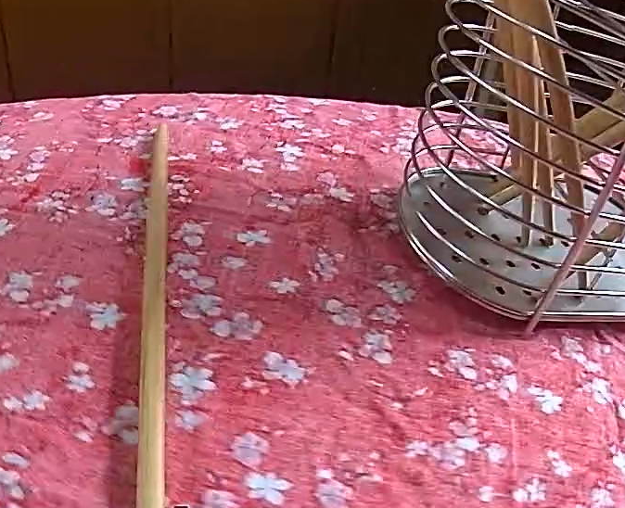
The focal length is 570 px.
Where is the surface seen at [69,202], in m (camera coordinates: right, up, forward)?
(-0.088, 0.022, 0.199)

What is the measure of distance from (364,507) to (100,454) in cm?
6.7

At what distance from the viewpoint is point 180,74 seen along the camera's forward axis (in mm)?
1299

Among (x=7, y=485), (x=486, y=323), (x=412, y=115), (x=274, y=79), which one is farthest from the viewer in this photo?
(x=274, y=79)

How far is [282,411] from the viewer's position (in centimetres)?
14.8

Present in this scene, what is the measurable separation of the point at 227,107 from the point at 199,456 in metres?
0.189

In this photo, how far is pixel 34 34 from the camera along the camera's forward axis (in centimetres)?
112.1

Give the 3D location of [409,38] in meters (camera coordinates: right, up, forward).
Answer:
(0.267, 0.543, 1.364)

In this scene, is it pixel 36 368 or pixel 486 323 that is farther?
pixel 486 323

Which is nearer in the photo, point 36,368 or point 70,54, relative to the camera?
point 36,368

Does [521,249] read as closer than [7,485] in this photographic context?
No

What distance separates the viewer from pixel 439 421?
0.516ft

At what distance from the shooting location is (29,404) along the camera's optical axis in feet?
0.436

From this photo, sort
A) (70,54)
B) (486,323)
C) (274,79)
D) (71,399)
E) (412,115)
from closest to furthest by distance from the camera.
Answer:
(71,399)
(486,323)
(412,115)
(70,54)
(274,79)

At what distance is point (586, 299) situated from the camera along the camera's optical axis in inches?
8.02

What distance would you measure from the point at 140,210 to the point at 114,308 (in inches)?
1.95

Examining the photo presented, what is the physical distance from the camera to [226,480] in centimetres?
12.9

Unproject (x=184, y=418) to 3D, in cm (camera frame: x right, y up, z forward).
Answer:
(-3.2, -4.2, 14.0)

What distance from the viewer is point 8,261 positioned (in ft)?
0.562

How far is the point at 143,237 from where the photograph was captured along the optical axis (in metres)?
0.191

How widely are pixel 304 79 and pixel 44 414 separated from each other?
1346mm

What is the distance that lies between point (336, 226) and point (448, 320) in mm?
54

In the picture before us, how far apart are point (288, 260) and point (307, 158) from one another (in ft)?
0.230
